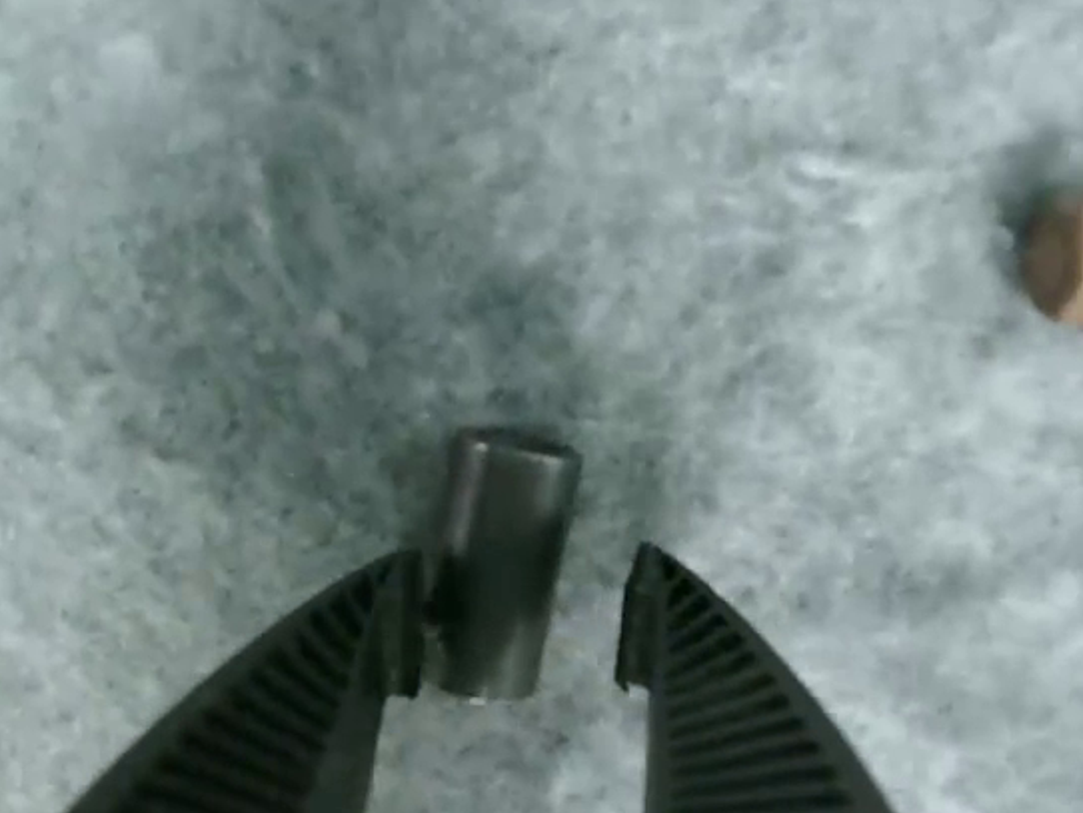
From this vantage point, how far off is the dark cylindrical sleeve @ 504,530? 0.116 meters.
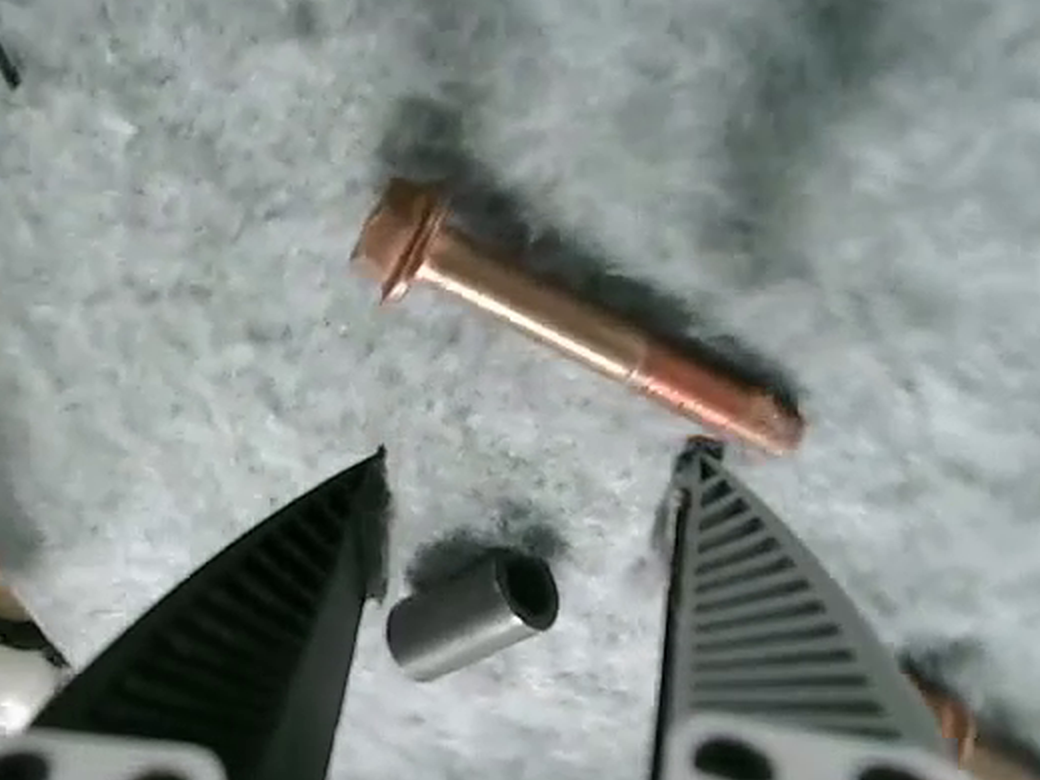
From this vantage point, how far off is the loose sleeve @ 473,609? 0.168 meters.
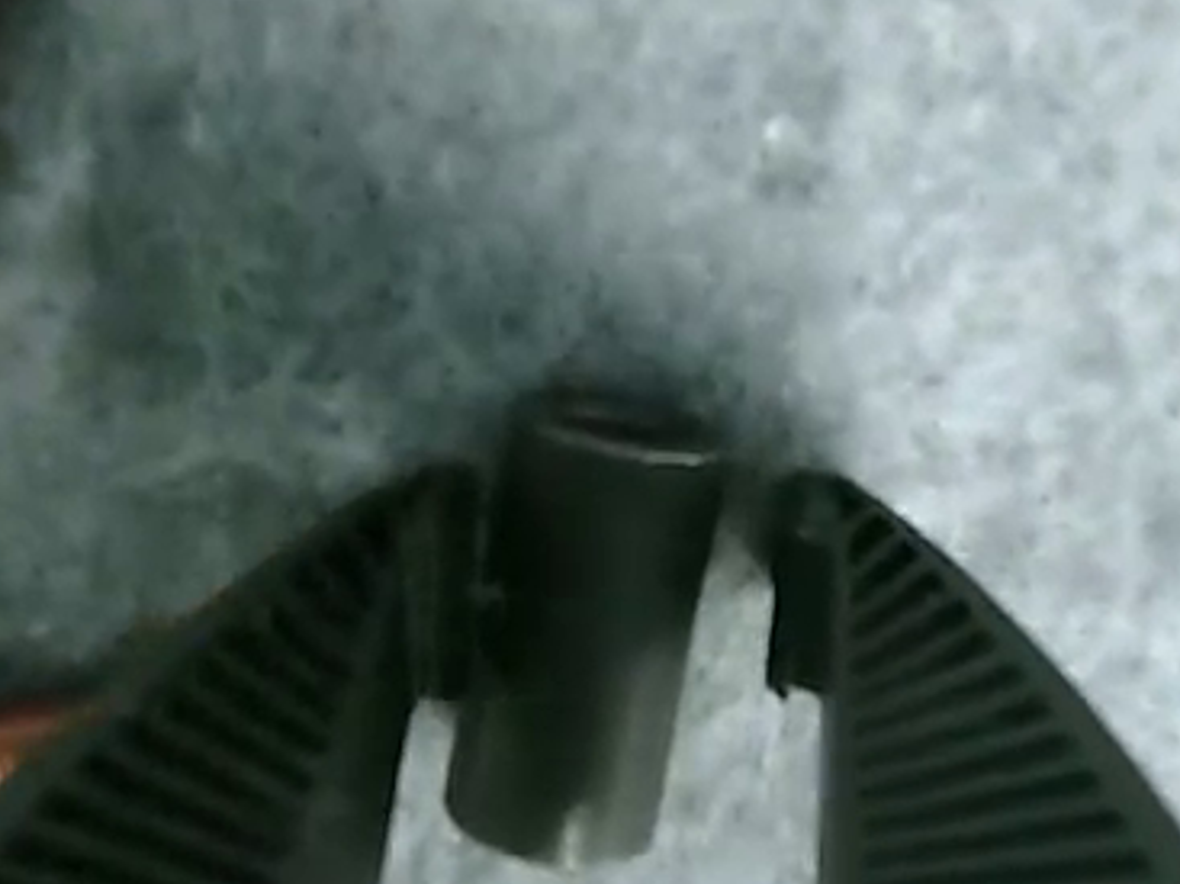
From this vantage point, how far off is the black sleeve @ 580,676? 0.106 meters.
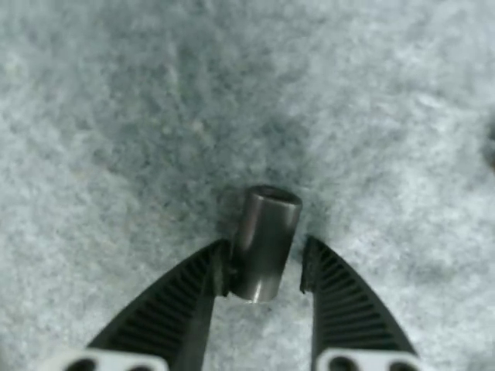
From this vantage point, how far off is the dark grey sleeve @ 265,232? 0.103 meters.
